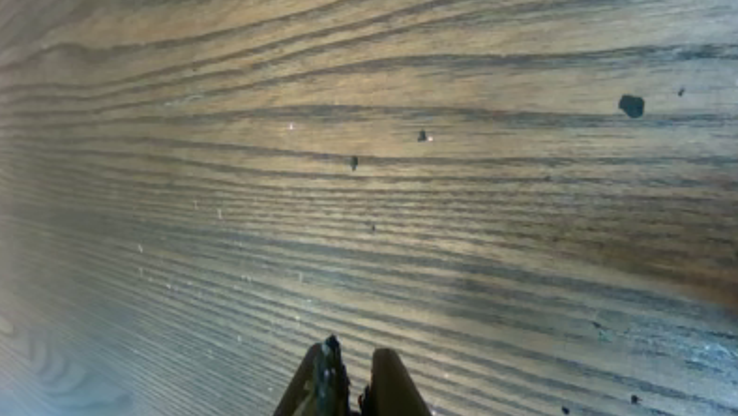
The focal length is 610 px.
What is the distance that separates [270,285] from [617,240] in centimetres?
10.2

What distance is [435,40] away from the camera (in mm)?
107

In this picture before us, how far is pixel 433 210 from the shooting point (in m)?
0.121

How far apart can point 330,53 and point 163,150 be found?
0.286 ft

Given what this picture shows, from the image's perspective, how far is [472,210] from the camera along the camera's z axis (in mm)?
115

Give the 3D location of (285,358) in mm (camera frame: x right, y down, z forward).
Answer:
(-24, 43, 180)

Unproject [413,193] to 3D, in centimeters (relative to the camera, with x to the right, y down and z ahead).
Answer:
(0.9, -0.3, 12.4)

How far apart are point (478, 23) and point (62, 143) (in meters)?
0.208

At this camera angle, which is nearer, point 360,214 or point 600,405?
point 600,405

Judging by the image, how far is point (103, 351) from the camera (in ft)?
0.972

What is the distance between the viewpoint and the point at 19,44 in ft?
0.818

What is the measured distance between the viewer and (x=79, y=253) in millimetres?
276

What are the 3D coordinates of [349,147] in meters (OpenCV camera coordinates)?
(-0.004, -0.013, 0.132)

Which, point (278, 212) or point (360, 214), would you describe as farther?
point (278, 212)

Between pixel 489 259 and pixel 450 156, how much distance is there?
0.021m

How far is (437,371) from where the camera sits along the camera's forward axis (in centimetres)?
13.7

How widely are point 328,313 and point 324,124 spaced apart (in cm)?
5.1

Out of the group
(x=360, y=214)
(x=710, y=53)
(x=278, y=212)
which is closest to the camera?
(x=710, y=53)

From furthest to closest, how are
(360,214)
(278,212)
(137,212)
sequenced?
1. (137,212)
2. (278,212)
3. (360,214)

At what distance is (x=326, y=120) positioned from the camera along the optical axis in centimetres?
13.4

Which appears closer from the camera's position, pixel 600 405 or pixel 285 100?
pixel 600 405

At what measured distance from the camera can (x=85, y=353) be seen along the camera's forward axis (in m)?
0.319

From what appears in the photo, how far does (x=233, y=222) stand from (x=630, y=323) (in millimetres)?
112
